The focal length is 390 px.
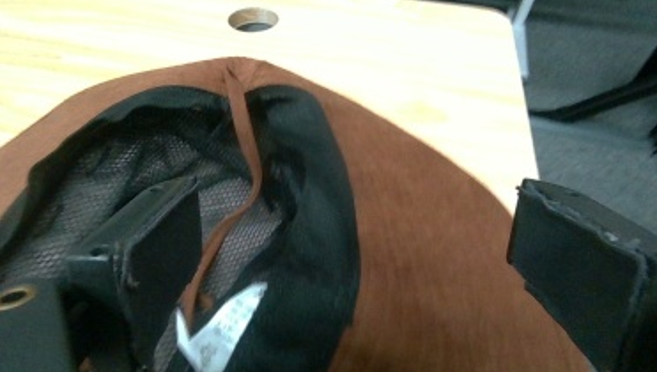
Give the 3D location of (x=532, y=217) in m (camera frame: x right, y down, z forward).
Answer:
(0.046, 0.007, 0.088)

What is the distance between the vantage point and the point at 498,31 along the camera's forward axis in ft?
1.248

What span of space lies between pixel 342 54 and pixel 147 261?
30.8 cm

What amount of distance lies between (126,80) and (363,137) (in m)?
0.191

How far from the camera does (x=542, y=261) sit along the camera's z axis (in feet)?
0.279

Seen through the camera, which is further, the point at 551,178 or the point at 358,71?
the point at 551,178

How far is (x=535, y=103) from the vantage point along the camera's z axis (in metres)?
1.268

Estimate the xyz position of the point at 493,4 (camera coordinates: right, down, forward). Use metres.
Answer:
(0.709, -0.784, 1.663)

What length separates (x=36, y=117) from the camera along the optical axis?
27.7 cm

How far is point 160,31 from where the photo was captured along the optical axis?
35.9 cm

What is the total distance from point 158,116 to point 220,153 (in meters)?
0.044

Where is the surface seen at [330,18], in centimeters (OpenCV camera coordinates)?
(0.1, -16.8, 38.4)

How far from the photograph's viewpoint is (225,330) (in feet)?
0.581

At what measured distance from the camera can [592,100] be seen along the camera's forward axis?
113.3 centimetres

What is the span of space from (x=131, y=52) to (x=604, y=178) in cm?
120.7

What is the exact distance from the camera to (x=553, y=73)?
1.377 m

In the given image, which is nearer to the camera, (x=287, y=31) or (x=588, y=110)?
(x=287, y=31)

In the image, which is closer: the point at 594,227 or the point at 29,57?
the point at 594,227

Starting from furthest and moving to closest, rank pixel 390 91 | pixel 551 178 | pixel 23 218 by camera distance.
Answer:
pixel 551 178 → pixel 390 91 → pixel 23 218

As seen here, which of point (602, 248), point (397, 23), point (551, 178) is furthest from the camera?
point (551, 178)

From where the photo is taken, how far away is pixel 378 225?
0.222 meters

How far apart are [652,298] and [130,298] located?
0.085 metres

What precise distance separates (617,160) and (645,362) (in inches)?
51.86
